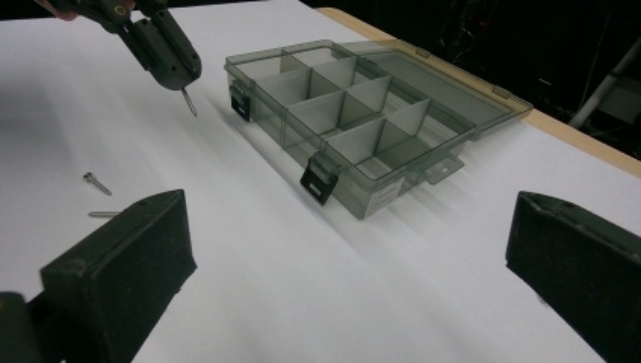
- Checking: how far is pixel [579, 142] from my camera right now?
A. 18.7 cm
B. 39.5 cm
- B
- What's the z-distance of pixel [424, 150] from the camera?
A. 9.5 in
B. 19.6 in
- A
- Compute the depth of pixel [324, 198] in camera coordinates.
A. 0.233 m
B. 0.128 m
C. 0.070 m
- A
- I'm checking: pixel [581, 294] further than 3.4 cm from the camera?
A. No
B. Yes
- B
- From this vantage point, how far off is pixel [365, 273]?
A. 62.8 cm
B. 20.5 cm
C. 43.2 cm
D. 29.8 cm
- B
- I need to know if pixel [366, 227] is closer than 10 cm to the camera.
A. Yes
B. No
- B
